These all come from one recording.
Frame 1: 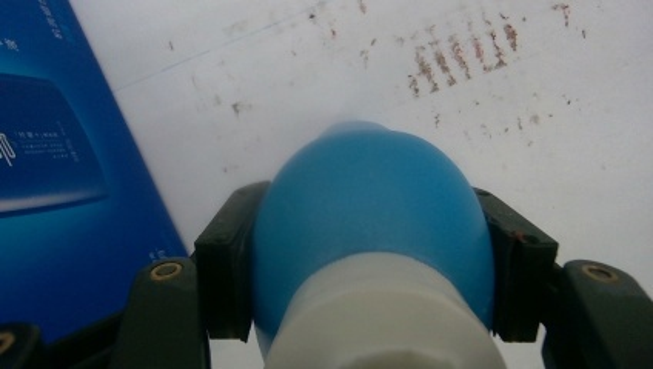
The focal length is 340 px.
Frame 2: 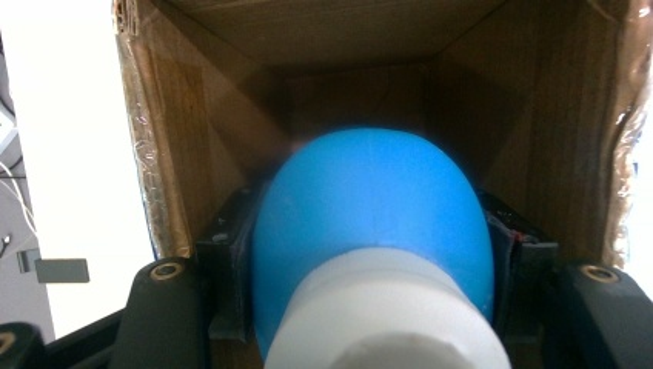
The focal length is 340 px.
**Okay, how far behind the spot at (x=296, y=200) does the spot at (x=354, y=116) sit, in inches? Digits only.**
6.2

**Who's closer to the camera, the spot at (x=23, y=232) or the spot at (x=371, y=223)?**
spot at (x=371, y=223)

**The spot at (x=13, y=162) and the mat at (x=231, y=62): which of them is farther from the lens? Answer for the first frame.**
mat at (x=231, y=62)

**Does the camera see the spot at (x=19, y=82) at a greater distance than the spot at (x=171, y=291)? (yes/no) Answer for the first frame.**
Yes

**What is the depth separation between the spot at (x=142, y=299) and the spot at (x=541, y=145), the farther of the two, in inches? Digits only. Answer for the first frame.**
5.4

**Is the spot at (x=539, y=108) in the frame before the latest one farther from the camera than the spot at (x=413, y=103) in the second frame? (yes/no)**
No

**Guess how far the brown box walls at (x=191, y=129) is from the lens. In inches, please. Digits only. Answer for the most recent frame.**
2.9

